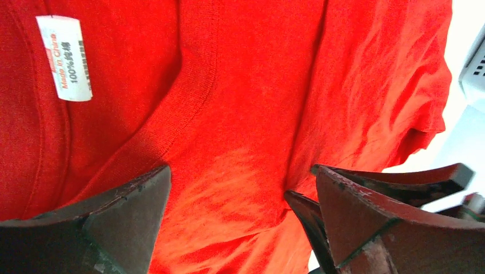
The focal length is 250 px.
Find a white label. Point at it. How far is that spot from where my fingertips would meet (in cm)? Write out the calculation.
Where the fingertips would meet: at (240, 170), depth ≈ 14.9 cm
White label: at (64, 57), depth ≈ 9.8 cm
Ahead = object depth − fingertip depth = 9.8 − 14.9 = -5.1 cm
Right of the fingertips ≈ -7.0 cm
Down from the fingertips ≈ -5.2 cm
Distance = √(ahead² + right² + down²) = √((-5.1)² + (-7.0)² + (-5.2)²) = 10.1 cm
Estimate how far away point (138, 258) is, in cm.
10.6
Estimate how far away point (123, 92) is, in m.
0.116
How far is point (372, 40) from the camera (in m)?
0.208
